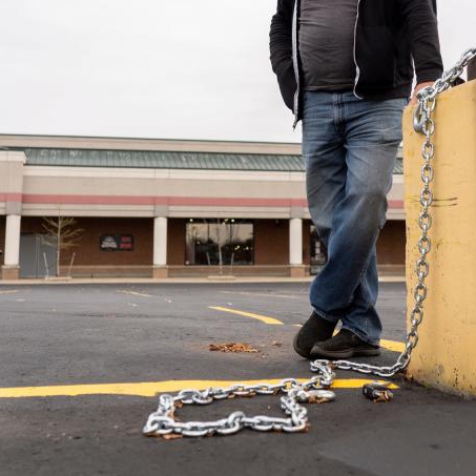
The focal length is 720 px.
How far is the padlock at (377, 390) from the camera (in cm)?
237.9
